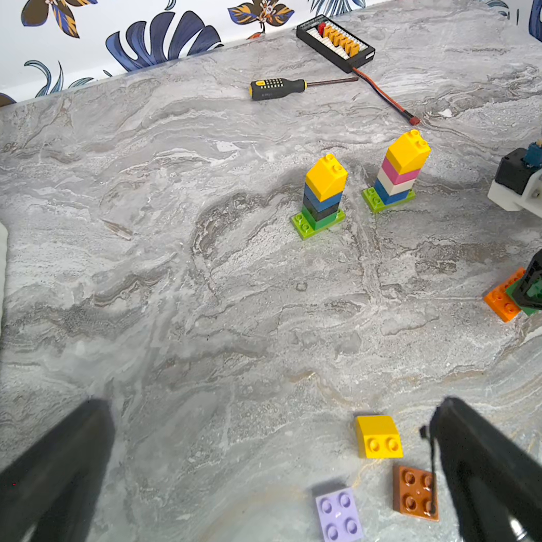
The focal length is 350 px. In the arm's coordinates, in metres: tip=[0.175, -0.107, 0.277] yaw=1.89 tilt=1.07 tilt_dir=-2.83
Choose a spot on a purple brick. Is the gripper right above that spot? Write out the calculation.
Purple brick: at (341, 528)
Spot straight below the gripper: (268, 461)
Offset right in the image ≈ 0.061 m
Offset up in the image ≈ -0.043 m
Image right, in the arm's axes = (cos(yaw), sin(yaw)) = (cos(1.89), sin(1.89)) = (-0.314, 0.949)
Image up, in the arm's axes = (-sin(yaw), cos(yaw)) = (-0.949, -0.314)
Move = offset right × image right + offset up × image up = 0.061 × (-0.314, 0.949) + (-0.043) × (-0.949, -0.314) = (0.022, 0.071) m
New position = tip + move = (0.175, -0.107) + (0.022, 0.071) = (0.197, -0.036) m
Distance to move = √(0.022² + 0.071²) = 0.074 m
Lined up (within 0.02 m)? 0.074 ≥ 0.02, so no
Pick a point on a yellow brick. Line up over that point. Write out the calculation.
Yellow brick: at (407, 156)
Spot straight below the gripper: (268, 461)
Offset right in the image ≈ 0.157 m
Offset up in the image ≈ 0.274 m
Image right, in the arm's axes = (cos(yaw), sin(yaw)) = (cos(1.89), sin(1.89)) = (-0.314, 0.949)
Image up, in the arm's axes = (-sin(yaw), cos(yaw)) = (-0.949, -0.314)
Move = offset right × image right + offset up × image up = 0.157 × (-0.314, 0.949) + 0.274 × (-0.949, -0.314) = (-0.309, 0.063) m
New position = tip + move = (0.175, -0.107) + (-0.309, 0.063) = (-0.134, -0.044) m
Distance to move = √((-0.309)² + 0.063²) = 0.315 m
Already lined up (within 0.02 m)? 0.315 ≥ 0.02, so no
